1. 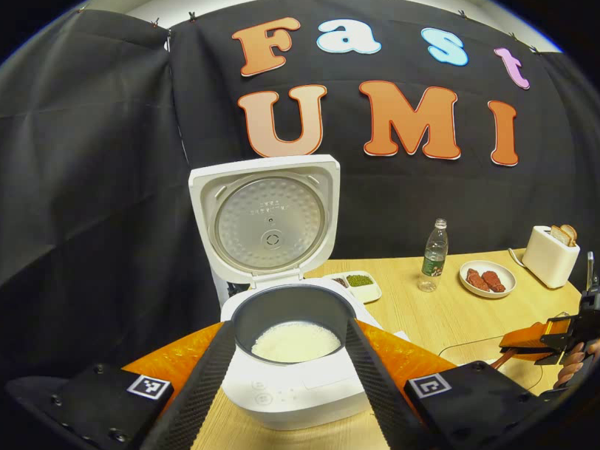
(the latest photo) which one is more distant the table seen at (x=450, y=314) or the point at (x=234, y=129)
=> the point at (x=234, y=129)
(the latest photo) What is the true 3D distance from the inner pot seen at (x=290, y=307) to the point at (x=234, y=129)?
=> 751 mm
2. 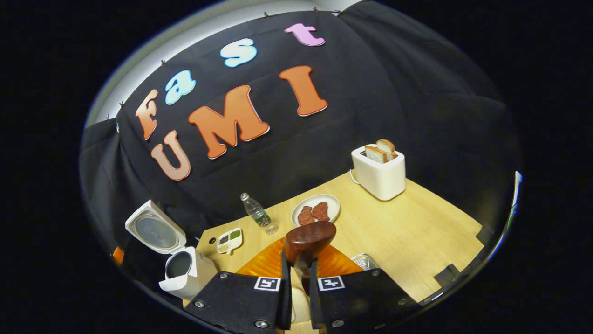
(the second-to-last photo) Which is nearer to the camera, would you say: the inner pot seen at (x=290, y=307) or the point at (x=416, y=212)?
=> the inner pot seen at (x=290, y=307)
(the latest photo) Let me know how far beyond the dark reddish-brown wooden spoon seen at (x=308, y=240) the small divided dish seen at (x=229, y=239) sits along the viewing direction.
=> 527 mm
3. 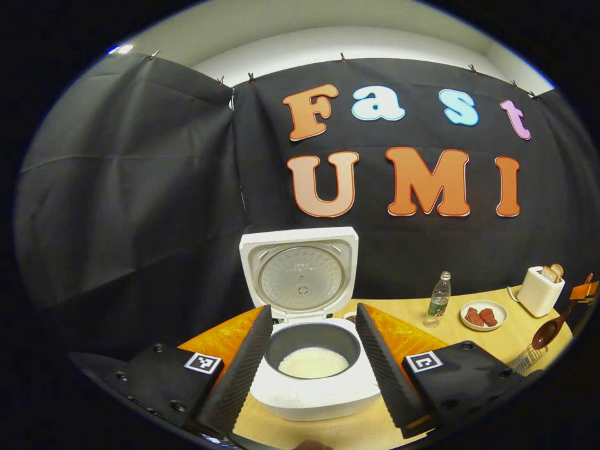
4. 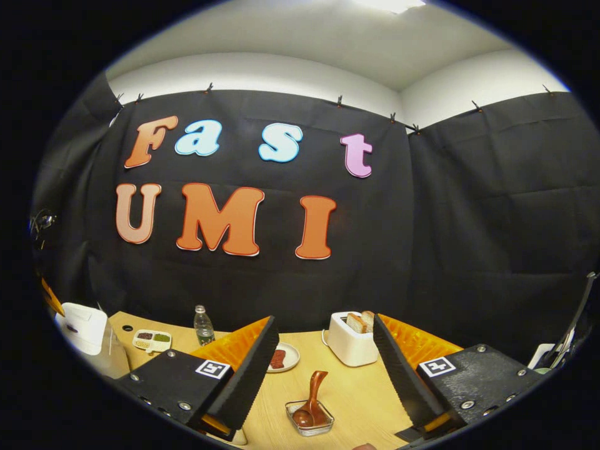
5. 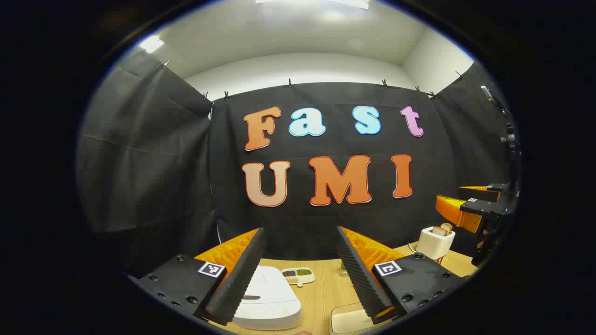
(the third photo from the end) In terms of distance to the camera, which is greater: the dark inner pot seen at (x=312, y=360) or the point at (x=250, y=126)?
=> the point at (x=250, y=126)
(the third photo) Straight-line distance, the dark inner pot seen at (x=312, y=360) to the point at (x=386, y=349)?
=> 444 mm
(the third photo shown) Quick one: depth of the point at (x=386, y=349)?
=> 77 mm
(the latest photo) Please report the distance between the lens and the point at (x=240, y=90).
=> 1130 mm
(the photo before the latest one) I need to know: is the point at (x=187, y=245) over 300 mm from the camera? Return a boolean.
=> true
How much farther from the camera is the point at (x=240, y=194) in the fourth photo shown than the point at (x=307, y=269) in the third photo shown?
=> 422 mm
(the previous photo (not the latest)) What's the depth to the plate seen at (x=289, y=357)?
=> 545 mm
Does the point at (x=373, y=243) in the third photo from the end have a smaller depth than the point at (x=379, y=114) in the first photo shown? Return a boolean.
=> false
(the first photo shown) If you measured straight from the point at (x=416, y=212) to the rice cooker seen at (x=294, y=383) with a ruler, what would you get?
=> 746 mm
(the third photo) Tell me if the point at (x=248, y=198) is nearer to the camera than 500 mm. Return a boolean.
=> false
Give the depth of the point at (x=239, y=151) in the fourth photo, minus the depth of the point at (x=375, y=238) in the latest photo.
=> 137 mm
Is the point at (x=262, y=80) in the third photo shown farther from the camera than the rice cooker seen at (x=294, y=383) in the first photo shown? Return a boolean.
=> true
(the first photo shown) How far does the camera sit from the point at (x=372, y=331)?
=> 121 mm
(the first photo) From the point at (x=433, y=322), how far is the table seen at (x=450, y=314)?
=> 63 mm
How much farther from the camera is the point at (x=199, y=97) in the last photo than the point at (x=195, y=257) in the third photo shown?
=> 153 mm
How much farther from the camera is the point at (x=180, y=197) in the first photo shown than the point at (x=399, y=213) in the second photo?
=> 471 mm
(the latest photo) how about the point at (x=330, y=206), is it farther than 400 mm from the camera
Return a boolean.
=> true
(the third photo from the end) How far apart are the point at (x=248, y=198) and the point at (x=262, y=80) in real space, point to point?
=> 819 mm
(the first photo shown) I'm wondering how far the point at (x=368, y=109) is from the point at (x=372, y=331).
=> 768 mm
